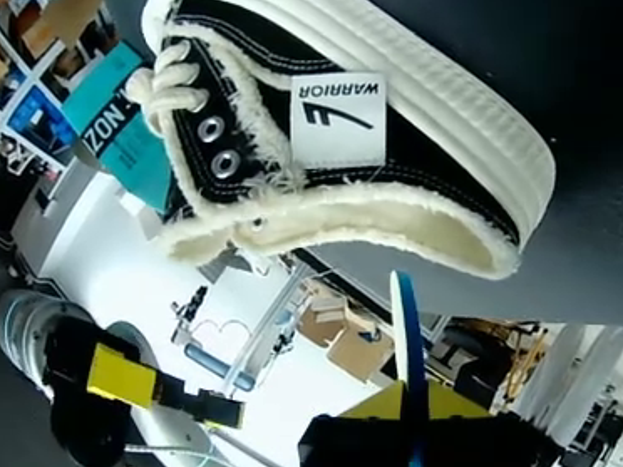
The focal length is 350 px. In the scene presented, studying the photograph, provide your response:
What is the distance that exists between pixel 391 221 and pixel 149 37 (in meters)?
0.186

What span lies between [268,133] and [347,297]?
4.515 ft

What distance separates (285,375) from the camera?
3.415 meters

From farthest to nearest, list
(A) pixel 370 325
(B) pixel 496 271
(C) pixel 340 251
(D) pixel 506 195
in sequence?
(A) pixel 370 325
(C) pixel 340 251
(B) pixel 496 271
(D) pixel 506 195

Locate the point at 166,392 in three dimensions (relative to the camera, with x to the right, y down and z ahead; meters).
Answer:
(-0.122, 0.119, 0.242)

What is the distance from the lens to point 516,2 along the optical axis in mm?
77

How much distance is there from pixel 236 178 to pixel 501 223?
0.321 ft

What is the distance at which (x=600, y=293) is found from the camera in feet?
0.526

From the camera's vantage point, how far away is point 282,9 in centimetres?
12.3

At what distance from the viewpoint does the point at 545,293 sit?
215 millimetres

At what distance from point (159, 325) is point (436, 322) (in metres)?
2.760

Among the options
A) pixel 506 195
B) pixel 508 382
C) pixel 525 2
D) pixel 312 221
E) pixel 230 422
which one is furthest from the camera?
pixel 508 382

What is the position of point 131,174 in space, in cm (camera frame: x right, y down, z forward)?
(-24.6, -7.7, 42.3)

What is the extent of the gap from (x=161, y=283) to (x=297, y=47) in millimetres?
3600

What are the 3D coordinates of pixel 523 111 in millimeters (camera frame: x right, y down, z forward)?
(78, -49, 111)

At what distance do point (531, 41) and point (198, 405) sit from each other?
286 millimetres

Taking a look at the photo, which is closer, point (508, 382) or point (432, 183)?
point (432, 183)

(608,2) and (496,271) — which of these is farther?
(496,271)

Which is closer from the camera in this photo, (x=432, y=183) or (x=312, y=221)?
(x=432, y=183)

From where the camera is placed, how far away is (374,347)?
177.2 centimetres

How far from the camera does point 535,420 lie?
1.274 m

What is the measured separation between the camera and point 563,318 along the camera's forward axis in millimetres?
226

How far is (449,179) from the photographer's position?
115mm
